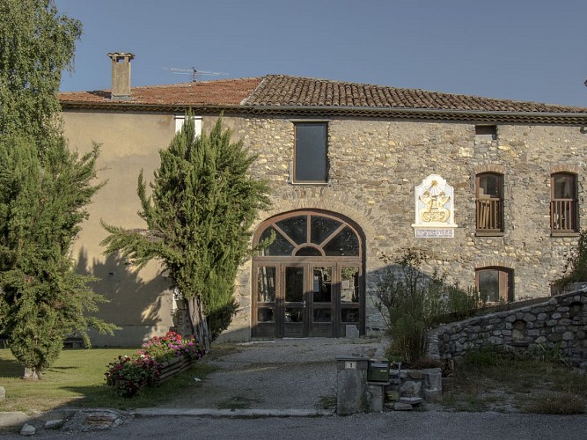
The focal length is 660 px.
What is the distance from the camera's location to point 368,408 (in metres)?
8.70

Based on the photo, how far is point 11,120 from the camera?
15110mm

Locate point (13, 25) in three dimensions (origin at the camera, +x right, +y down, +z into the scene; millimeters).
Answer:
(-6526, -4547, 15572)

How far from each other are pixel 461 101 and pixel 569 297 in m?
8.70

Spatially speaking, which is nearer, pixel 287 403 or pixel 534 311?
pixel 287 403

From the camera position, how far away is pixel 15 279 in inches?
443

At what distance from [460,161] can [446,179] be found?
0.66 meters

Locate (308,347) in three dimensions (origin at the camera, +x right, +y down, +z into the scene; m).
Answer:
(0.36, 3.04, 15.89)

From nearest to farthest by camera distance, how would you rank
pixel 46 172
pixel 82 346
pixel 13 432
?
pixel 13 432 → pixel 46 172 → pixel 82 346

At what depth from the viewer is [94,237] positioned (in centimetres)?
1851

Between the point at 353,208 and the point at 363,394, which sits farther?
the point at 353,208

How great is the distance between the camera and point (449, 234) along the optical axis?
18335mm

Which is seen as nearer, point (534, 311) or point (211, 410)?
point (211, 410)

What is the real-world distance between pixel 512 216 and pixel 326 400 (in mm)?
10984

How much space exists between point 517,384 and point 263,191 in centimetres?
657

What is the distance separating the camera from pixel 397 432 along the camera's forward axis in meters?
7.73

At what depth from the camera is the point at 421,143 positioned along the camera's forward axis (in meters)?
18.6

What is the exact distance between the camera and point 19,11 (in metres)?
15.7

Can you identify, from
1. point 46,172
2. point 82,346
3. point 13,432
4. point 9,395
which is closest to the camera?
point 13,432

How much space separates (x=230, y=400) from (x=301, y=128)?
10517 mm

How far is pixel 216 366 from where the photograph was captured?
13.1 metres

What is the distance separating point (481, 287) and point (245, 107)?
8.24 meters

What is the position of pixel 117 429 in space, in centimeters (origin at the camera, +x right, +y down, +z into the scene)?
(-220, 261, 833)
